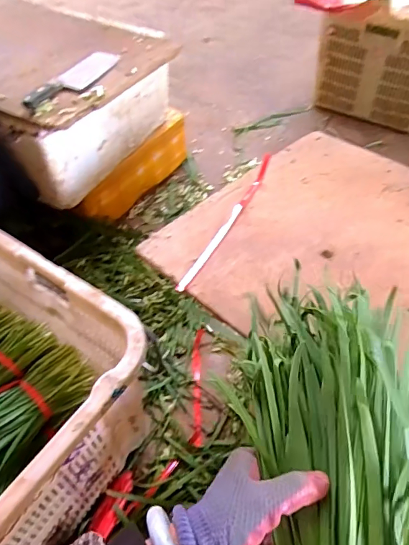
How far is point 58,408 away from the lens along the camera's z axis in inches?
30.10

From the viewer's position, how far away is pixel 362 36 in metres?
1.377

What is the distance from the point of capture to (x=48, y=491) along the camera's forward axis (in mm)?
578

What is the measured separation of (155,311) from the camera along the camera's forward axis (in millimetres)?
1029

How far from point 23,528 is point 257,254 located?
0.497 meters

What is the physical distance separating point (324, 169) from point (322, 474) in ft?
2.085

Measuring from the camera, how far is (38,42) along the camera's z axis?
3.477 feet

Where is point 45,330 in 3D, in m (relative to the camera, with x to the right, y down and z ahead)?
(-0.303, 0.110, 0.830)

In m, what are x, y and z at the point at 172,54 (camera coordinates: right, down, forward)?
(-0.078, -0.530, 1.060)

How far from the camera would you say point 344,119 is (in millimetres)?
1602

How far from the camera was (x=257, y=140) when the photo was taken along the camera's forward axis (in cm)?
153.1

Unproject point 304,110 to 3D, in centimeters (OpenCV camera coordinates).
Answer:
(37.8, -60.9, 164.4)

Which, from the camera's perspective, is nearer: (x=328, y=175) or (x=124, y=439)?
(x=124, y=439)

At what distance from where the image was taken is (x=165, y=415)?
2.957 ft

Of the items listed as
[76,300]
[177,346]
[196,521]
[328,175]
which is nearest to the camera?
[196,521]

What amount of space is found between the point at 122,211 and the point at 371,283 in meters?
0.789

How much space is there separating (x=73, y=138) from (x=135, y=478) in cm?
71.3

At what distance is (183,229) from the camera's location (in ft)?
2.349

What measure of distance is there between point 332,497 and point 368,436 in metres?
0.055

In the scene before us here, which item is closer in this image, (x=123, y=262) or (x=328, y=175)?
(x=328, y=175)

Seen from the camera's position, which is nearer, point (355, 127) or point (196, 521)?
point (196, 521)

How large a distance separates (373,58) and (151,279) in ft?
3.379

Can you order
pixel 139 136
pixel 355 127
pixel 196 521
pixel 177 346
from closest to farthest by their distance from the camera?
1. pixel 196 521
2. pixel 177 346
3. pixel 139 136
4. pixel 355 127
